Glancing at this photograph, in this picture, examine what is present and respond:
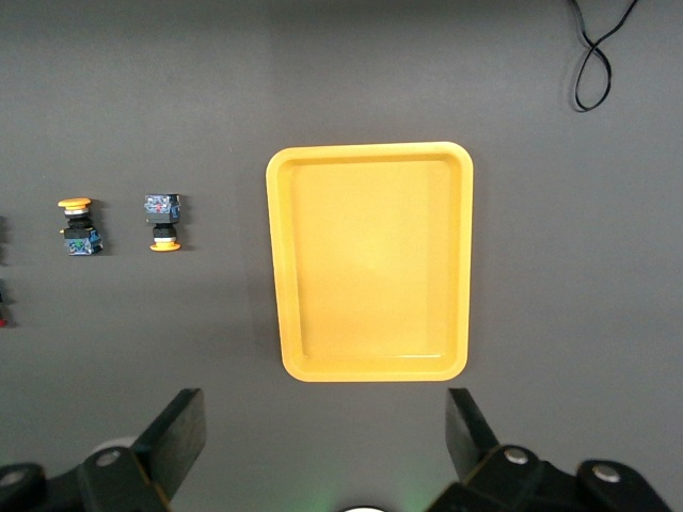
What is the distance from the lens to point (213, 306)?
622 millimetres

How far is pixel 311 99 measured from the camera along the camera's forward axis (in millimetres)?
540

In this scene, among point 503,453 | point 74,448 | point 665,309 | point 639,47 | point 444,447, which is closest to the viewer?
point 503,453

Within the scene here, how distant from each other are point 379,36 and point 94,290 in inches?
21.70

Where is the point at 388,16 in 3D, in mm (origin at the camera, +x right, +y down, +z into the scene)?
(55, -300, 510)

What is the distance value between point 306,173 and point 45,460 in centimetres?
68.1

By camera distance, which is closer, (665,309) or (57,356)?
(665,309)

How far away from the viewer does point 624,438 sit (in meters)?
0.63

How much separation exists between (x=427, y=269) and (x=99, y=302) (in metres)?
0.50

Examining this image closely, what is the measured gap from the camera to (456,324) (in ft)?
1.92

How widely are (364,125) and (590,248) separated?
0.35m

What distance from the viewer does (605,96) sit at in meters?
0.52

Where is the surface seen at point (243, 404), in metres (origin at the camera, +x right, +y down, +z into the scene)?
(-0.162, 0.237, 0.661)

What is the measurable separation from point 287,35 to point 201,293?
0.38m

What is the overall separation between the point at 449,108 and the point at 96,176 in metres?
0.50

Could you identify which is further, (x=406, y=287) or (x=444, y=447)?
(x=444, y=447)

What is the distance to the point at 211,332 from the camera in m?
0.63

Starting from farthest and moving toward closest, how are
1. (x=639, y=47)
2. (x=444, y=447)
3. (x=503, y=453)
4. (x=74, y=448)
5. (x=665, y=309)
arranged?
1. (x=74, y=448)
2. (x=444, y=447)
3. (x=665, y=309)
4. (x=639, y=47)
5. (x=503, y=453)

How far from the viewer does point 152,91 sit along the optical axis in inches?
21.68

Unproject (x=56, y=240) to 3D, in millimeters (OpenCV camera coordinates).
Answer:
(-432, -26, 613)

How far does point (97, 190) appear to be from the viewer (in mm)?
590

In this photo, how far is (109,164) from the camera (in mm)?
580

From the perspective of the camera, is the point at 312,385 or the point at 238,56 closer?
the point at 238,56
